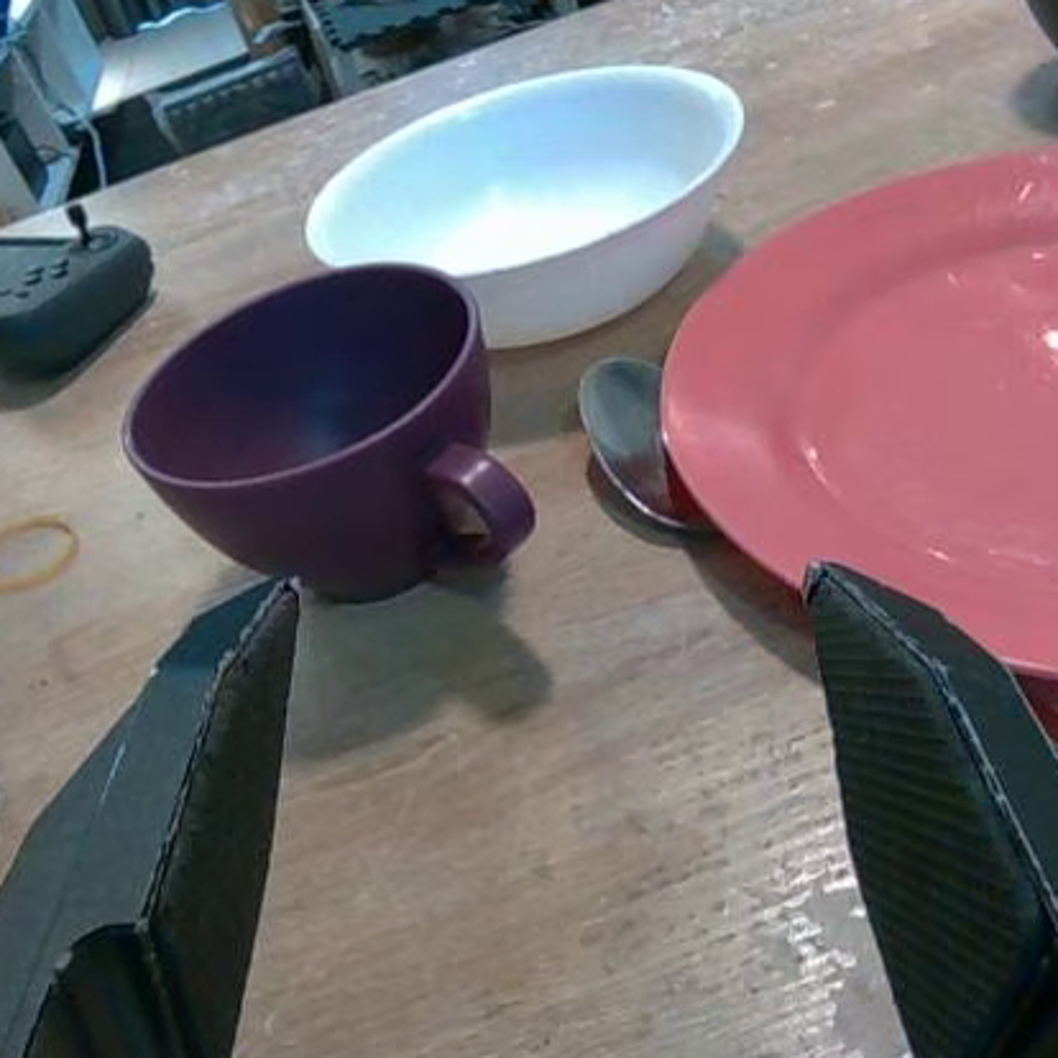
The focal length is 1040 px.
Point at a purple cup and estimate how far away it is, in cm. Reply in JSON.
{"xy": [313, 428], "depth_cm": 31.4}
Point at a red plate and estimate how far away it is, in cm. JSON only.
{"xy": [875, 384], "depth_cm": 28.3}
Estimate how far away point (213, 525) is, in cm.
24.7
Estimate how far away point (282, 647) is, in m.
0.10
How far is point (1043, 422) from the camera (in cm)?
25.5
